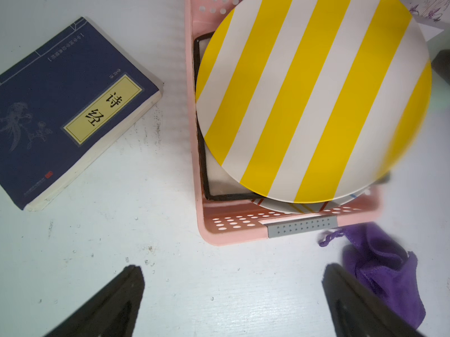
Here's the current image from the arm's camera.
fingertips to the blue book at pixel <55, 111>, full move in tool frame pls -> left by 20.6 cm, up by 4.3 cm, forward by 15.8 cm
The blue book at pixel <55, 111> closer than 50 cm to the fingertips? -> yes
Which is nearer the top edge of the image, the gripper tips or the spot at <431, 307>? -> the gripper tips
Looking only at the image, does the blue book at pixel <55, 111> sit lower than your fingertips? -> no
